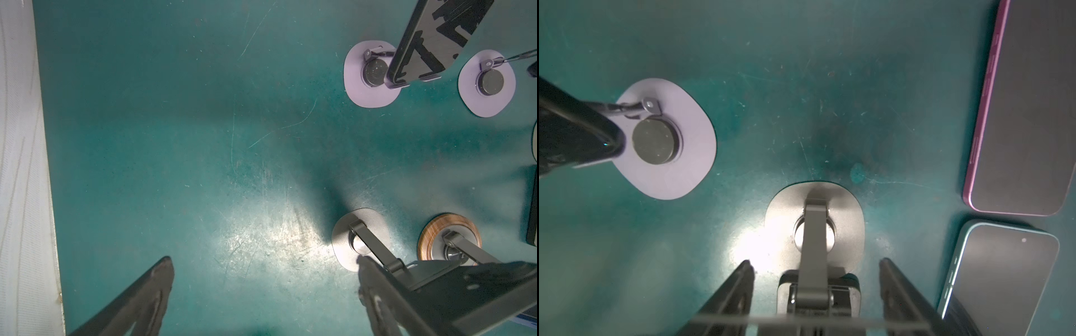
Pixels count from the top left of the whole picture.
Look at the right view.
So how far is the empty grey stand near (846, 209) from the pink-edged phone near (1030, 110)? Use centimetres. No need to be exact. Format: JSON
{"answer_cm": 15}

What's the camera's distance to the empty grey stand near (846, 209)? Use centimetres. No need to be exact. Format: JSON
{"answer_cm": 15}

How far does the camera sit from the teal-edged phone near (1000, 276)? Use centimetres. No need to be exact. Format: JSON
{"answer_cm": 15}

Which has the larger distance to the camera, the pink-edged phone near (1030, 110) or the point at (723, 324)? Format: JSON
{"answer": "pink-edged phone near (1030, 110)"}

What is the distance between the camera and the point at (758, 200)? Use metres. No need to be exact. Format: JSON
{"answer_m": 0.15}

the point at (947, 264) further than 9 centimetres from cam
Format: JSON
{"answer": true}

